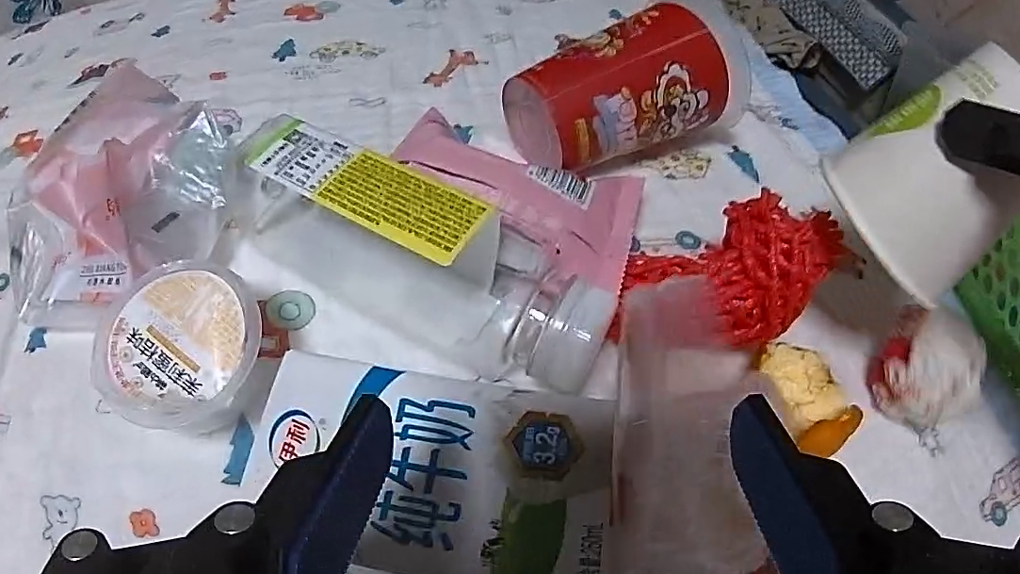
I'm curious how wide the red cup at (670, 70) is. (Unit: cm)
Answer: 6.6 centimetres wide.
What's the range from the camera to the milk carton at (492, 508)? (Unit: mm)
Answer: I'd say 148 millimetres.
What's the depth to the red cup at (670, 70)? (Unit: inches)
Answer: The red cup at (670, 70) sits about 10.9 inches away.
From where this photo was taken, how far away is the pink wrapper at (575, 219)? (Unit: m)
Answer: Estimated at 0.245 metres.
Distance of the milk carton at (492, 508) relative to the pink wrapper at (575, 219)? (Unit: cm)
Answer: 13.1 centimetres
